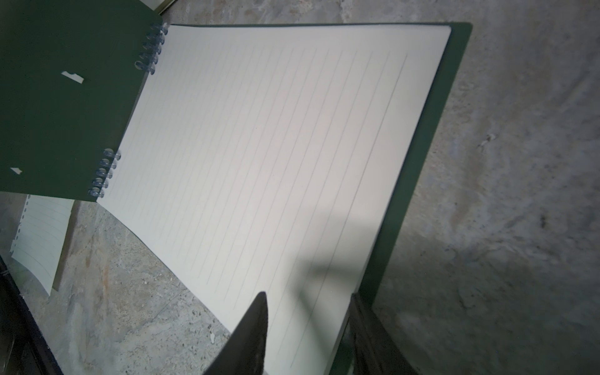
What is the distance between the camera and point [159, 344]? About 154 millimetres.
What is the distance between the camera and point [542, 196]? About 79 millimetres.
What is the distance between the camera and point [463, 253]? About 86 millimetres.
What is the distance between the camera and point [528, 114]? About 85 millimetres.
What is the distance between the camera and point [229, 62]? About 170 millimetres.
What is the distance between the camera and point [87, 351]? About 190 millimetres.
